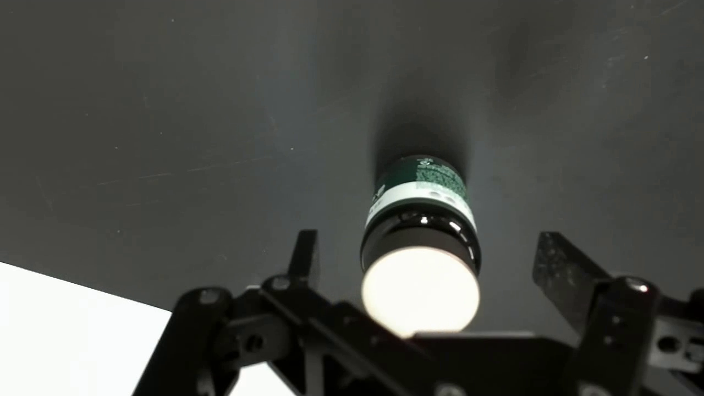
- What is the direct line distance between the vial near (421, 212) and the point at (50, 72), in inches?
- Approx. 11.3 in.
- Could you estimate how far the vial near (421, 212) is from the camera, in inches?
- Approx. 8.7 in.
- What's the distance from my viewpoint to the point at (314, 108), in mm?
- Approx. 277 mm.
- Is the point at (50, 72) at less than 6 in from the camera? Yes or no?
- No.
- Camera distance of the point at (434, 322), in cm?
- Approx. 20.7 cm.
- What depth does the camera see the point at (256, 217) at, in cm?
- Approx. 32.3 cm.
